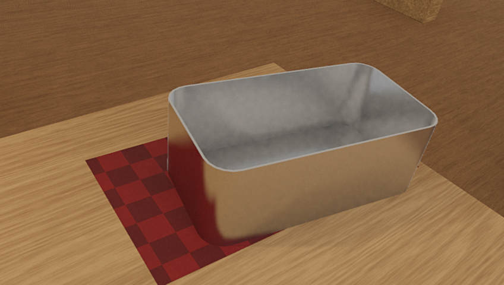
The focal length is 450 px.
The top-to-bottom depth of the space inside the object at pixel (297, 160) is 111 mm.
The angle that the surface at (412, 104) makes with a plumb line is 0 deg.
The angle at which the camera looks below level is 37 deg.
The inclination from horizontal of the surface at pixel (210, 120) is 90 deg.
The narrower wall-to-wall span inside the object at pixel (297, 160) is 163 mm.
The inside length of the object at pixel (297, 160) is 312 mm.
